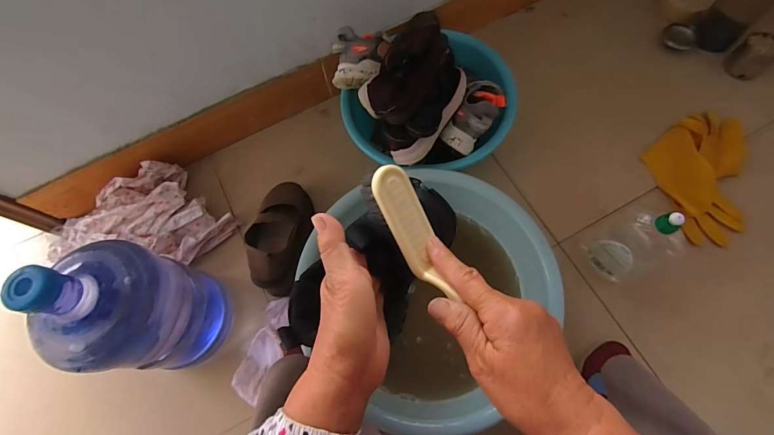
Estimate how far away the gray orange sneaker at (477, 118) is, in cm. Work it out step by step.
Edge pixels: (495, 83), (449, 147)
Physical size across the line of sight: about 15.4 cm
Size in pixels = sqrt((495 - 449)^2 + (147 - 83)^2) = 79 px
Focal length: about 370 px
Depth = focal length * physical size / size in pixels = 370 * 15.4 / 79 = 72.1 cm
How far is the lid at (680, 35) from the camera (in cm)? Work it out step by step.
Edge pixels: (660, 37), (696, 37)
Physical size across the line of sight: about 9.3 cm
Size in pixels = 696 - 660 = 36 px
Depth = focal length * physical size / size in pixels = 370 * 9.3 / 36 = 95.6 cm
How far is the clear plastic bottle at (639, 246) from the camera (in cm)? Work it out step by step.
Edge pixels: (591, 264), (685, 216)
Physical size across the line of sight: about 19.1 cm
Size in pixels = sqrt((685 - 591)^2 + (264 - 216)^2) = 106 px
Depth = focal length * physical size / size in pixels = 370 * 19.1 / 106 = 66.7 cm
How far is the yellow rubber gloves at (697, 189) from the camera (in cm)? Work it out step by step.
Edge pixels: (695, 113), (695, 245)
Physical size across the line of sight: about 29.7 cm
Size in pixels = 245 - 113 = 132 px
Depth = focal length * physical size / size in pixels = 370 * 29.7 / 132 = 83.2 cm
